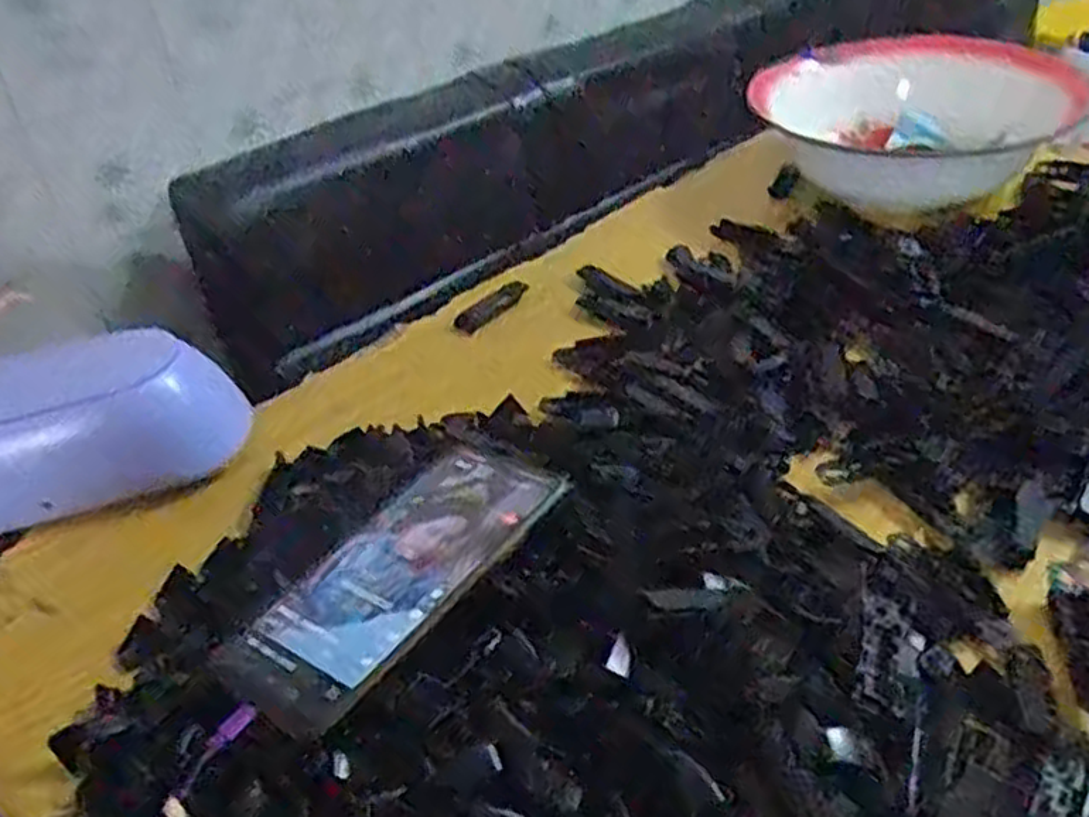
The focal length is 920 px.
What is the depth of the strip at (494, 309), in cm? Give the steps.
Edge pixels: (456, 330), (526, 283)
Real size across the view: about 6.0 cm
Size in pixels = sqrt((526 - 456)^2 + (330 - 283)^2) = 84 px
Distance = focal length * real size / size in pixels = 920 * 6.0 / 84 = 65.7 cm
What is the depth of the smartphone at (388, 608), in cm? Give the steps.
Edge pixels: (259, 709), (514, 459)
Real size across the view: about 16.0 cm
Size in pixels = sqrt((514 - 259)^2 + (709 - 459)^2) = 357 px
Distance = focal length * real size / size in pixels = 920 * 16.0 / 357 = 41.2 cm
